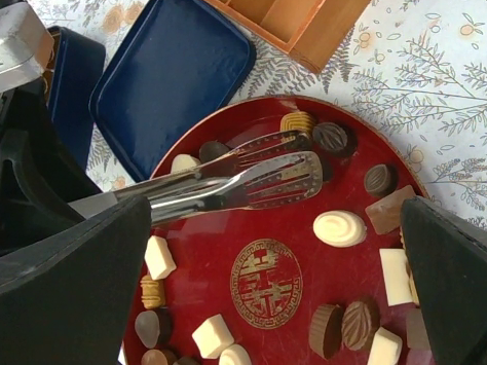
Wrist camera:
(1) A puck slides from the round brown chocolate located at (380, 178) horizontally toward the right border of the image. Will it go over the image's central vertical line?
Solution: No.
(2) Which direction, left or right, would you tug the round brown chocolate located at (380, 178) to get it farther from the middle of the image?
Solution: Right.
